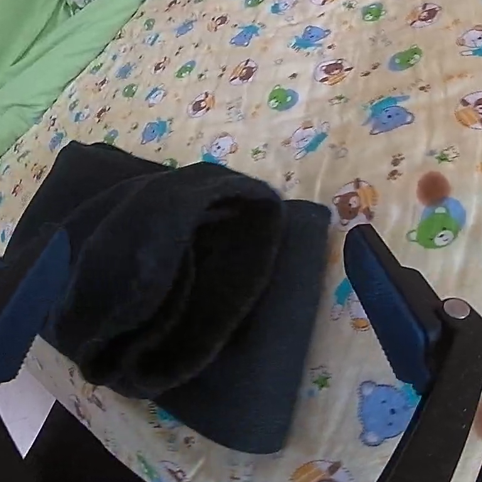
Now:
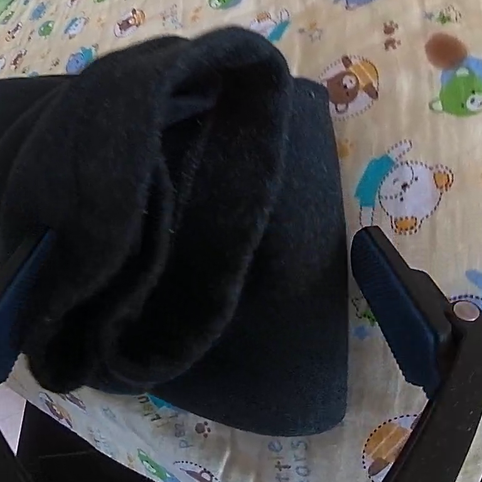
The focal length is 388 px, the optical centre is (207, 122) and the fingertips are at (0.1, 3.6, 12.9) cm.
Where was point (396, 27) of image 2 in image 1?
[402, 159]
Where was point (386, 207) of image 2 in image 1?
[351, 308]
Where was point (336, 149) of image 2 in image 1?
[327, 257]
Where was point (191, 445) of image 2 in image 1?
[176, 451]
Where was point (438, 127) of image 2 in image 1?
[407, 253]
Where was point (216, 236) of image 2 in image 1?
[213, 308]
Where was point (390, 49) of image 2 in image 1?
[391, 180]
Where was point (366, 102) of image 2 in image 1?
[363, 221]
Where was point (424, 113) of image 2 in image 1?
[401, 240]
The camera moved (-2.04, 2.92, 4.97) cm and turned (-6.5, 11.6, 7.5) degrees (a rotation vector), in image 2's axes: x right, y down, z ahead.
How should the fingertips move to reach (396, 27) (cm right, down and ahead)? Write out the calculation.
In image 1: (402, 159)
Lens distortion: large, but it mostly cancels out here
With the camera's turn undone = (402, 159) rotated by (6.5, -11.6, -7.5) degrees = (312, 95)
Shift in x = 312 − 396 = -84 px
Pixels from centre = 312 − 207 = 105 px
Depth = (focal length × move right − pixels from centre × move ahead) ÷ shift = (388 × (-2.04) − 105 × 4.97) ÷ (-84) = (-791.52 − 521.85) ÷ (-84) = -1313.37 ÷ (-84) = 15.6 cm
Right of the camera ≈ 8.5 cm
Down from the camera ≈ -4.3 cm
From the fingertips = (right, down, depth) − fingertips = (8.5, -4.3, 15.6) − (0.1, 3.6, 12.9) = (8.4, -7.9, 2.7) cm
Would the fingertips close on that exact spot? no
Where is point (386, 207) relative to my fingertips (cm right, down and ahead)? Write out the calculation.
In image 1: (351, 308)
Lens distortion: too large to triangulate
Depth by eye ≈ 12.3 cm
Right of the camera ≈ 6.3 cm
Down from the camera ≈ 3.0 cm
From the fingertips = (right, down, depth) − fingertips = (6.3, 3.0, 12.3) − (0.1, 3.6, 12.9) = (6.2, -0.6, -0.6) cm
Would the fingertips close on that exact spot? no
